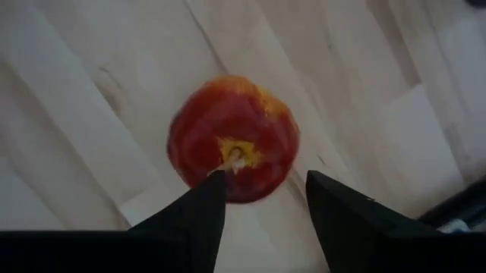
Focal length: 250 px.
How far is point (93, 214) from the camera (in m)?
0.208
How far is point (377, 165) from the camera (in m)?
0.222
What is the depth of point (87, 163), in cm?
19.9
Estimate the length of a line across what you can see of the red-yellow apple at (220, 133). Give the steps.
True size ≈ 6.9 cm
Edges: (181, 107), (285, 177)
Size in the image = √((285 - 181)² + (177 - 107)²) = 125 px
